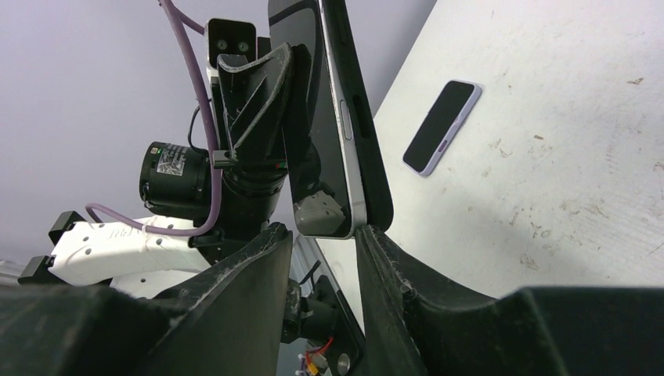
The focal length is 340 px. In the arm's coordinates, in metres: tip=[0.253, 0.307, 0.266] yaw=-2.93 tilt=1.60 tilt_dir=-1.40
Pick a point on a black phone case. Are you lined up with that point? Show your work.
Black phone case: pixel (372, 168)
Spot straight below the gripper: (338, 235)
Gap right in the image ~ 0.028 m
Gap up in the image ~ 0.019 m
Image right, in the arm's axes = (cos(yaw), sin(yaw)) = (cos(-2.93), sin(-2.93)) = (-0.978, -0.210)
Image up, in the arm's axes = (-sin(yaw), cos(yaw)) = (0.210, -0.978)
Move = gap right * image right + gap up * image up = 0.028 * (-0.978, -0.210) + 0.019 * (0.210, -0.978) = (-0.023, -0.024) m
Goal = tip + move = (0.253, 0.307) + (-0.023, -0.024) = (0.230, 0.283) m
Length of the move = sqrt((-0.023)**2 + (-0.024)**2) = 0.033 m
Lined up (within 0.02 m)? 0.033 >= 0.02, so no
